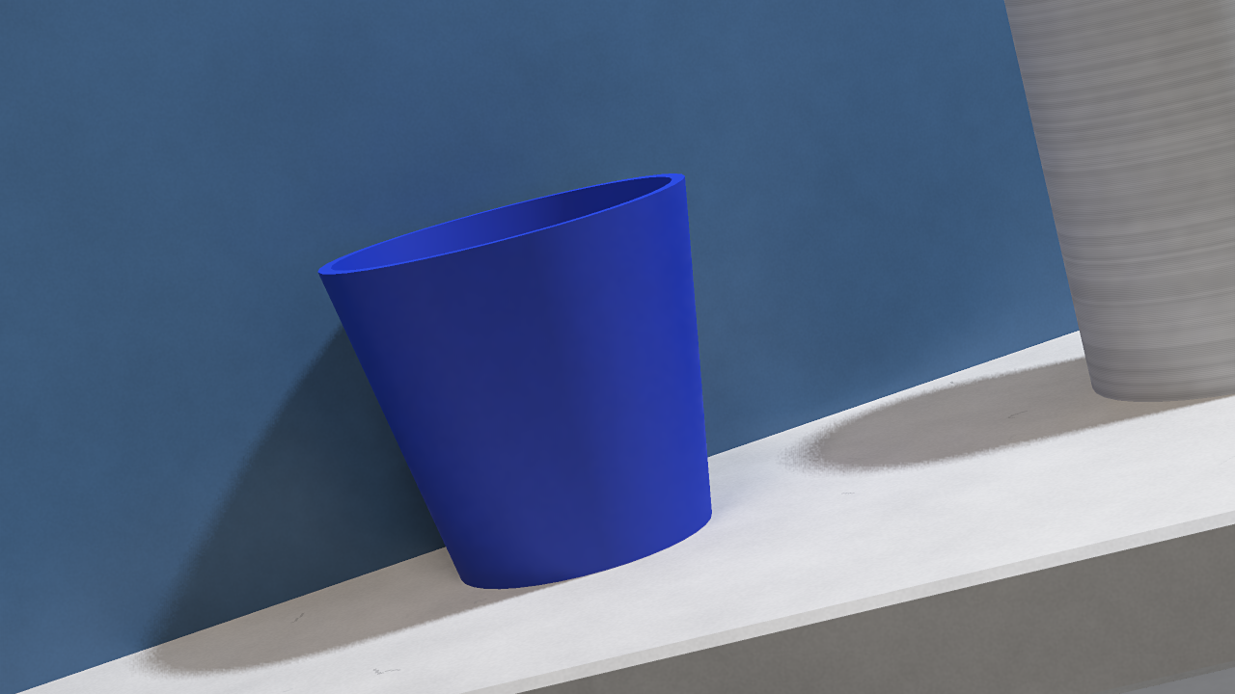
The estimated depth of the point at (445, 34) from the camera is 23.1 in.
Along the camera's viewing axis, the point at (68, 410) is 21.9 in out.
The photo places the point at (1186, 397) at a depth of 21.5 in.
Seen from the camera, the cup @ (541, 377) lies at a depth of 20.2 in.
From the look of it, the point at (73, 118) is 21.8 in from the camera.
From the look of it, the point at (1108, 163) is 21.3 in from the camera.
